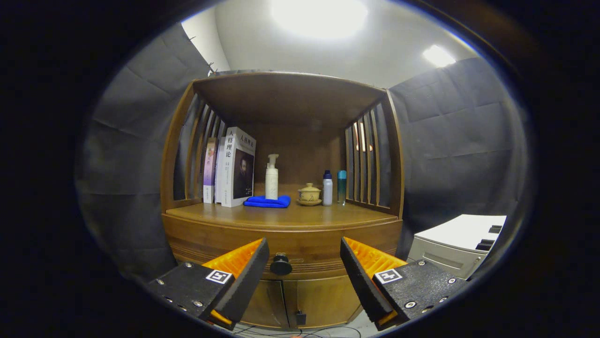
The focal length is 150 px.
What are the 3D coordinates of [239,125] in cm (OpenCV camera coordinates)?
(-28.5, -24.5, 59.2)

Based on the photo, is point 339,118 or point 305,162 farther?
point 305,162

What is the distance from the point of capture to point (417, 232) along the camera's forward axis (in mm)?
845

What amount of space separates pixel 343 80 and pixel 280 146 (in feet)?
1.30

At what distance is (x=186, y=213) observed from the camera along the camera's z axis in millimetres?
247

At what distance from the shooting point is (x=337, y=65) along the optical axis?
1287mm

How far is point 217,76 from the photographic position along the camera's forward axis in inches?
10.63

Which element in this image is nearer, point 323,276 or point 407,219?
point 323,276

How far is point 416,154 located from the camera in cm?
94.2

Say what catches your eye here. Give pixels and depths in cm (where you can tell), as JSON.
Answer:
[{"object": "folded blue cloth", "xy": [267, 201], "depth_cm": 44.4}, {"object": "white box", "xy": [454, 244]}, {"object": "round dark knob", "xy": [281, 265], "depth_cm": 19.6}, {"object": "white pump bottle", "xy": [271, 178], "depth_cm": 50.4}, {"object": "lidded tea cup", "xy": [309, 193], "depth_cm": 50.0}, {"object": "countertop stand books", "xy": [234, 168], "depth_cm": 41.6}]

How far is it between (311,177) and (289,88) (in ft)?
1.33

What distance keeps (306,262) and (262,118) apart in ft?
1.87

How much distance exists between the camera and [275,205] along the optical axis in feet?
1.44

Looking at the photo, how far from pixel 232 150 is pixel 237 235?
0.28 metres

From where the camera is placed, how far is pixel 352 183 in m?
0.59

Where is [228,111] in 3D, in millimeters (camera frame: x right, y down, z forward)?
(-279, -265, 466)

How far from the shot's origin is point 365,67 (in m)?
1.30

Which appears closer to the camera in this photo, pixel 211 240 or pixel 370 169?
pixel 211 240
